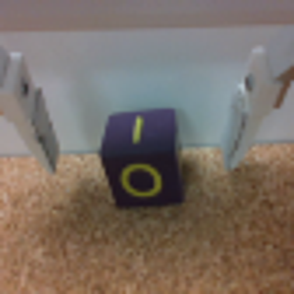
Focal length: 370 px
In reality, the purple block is 33 millimetres wide.
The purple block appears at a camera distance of 163 millimetres.
